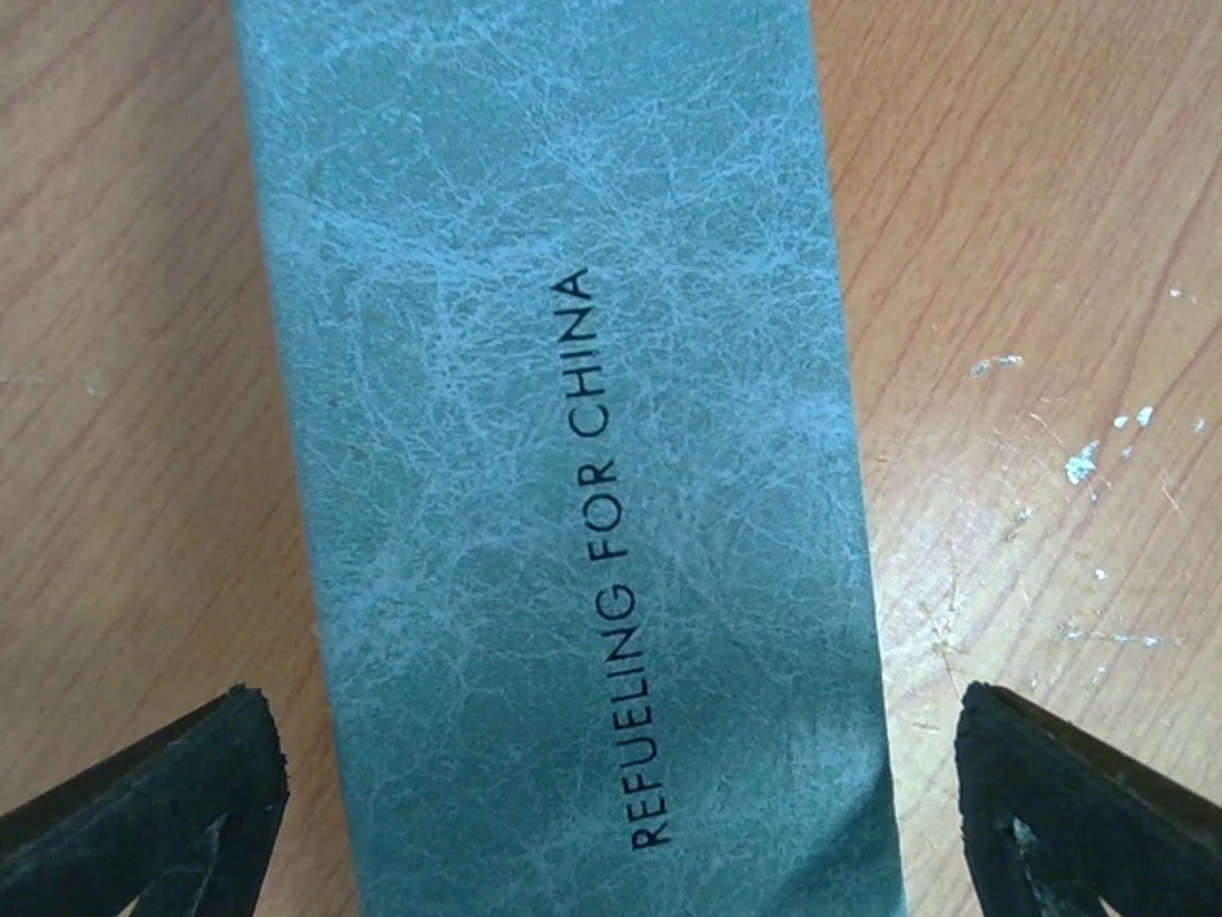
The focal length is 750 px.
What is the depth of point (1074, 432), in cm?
13.6
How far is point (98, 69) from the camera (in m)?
0.10
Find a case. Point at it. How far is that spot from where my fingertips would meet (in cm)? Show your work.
Where the fingertips would meet: at (615, 734), depth ≈ 9.5 cm
Case: at (573, 440), depth ≈ 8.2 cm
Ahead = object depth − fingertip depth = 8.2 − 9.5 = -1.3 cm
Right of the fingertips ≈ -0.5 cm
Down from the fingertips ≈ -3.7 cm
Straight-line distance = √(ahead² + right² + down²) = √((-1.3)² + (-0.5)² + (-3.7)²) = 4.0 cm
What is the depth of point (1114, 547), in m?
0.14
